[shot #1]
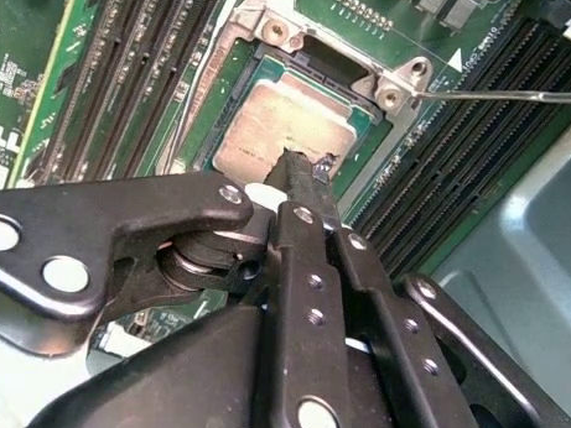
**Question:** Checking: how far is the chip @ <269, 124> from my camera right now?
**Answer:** Maybe 17.3 cm.

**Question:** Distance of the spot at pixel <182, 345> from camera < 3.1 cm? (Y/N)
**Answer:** N.

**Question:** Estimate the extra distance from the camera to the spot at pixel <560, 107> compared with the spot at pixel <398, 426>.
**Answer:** The spot at pixel <560, 107> is 10.4 cm farther back.

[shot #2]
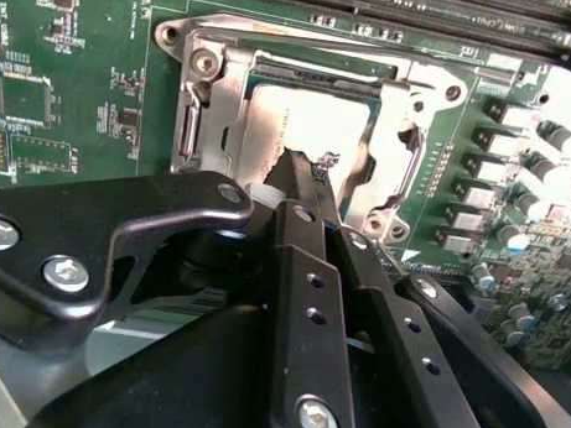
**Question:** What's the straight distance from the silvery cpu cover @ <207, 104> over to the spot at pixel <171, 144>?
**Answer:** 2.0 cm

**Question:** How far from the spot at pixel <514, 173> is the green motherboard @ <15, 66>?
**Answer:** About 17.7 cm.

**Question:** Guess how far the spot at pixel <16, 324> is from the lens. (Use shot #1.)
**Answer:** 6.3 cm from the camera.

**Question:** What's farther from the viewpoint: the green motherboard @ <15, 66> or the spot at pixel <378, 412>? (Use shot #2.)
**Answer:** the green motherboard @ <15, 66>

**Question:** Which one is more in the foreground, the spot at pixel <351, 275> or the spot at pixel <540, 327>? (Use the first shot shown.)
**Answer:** The spot at pixel <351, 275> is closest.

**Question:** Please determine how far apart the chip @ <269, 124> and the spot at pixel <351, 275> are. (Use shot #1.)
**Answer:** The distance is about 8.0 cm.

